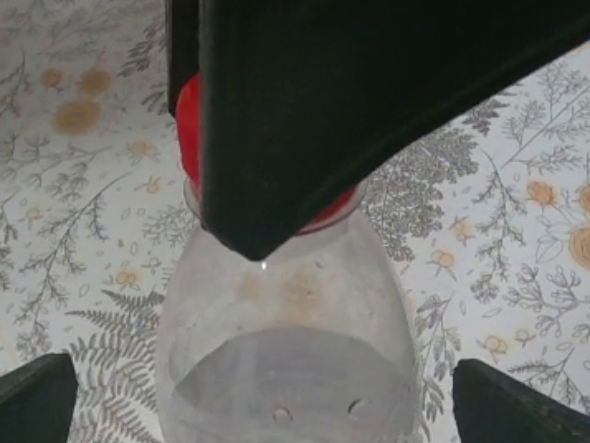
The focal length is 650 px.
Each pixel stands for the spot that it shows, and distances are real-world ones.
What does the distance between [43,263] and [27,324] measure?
4.8 centimetres

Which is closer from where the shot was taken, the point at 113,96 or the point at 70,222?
the point at 70,222

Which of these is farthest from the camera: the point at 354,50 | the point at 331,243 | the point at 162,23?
the point at 162,23

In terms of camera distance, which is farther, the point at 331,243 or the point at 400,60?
the point at 331,243

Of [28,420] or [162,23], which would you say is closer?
[28,420]

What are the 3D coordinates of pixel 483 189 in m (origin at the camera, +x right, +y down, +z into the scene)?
(0.135, -0.022, 0.477)

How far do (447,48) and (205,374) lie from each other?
0.253 ft

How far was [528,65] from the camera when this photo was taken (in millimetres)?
84

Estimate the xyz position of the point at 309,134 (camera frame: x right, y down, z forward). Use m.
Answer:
(0.002, -0.012, 0.090)

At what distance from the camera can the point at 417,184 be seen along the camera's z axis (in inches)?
18.93

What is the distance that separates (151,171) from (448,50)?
0.428 meters

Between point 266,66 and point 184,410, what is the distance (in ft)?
0.267

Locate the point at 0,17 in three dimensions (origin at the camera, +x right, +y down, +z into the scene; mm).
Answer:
(-271, -187, 606)

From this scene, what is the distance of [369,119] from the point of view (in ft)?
0.296

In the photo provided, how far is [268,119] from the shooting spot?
0.087 meters

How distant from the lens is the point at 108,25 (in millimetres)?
594

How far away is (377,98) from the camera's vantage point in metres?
0.089

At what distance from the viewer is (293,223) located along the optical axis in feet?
0.323

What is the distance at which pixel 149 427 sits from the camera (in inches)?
14.81

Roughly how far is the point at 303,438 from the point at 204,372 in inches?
0.96

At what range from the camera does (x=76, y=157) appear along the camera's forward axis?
0.503 metres

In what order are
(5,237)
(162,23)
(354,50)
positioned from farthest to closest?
(162,23), (5,237), (354,50)
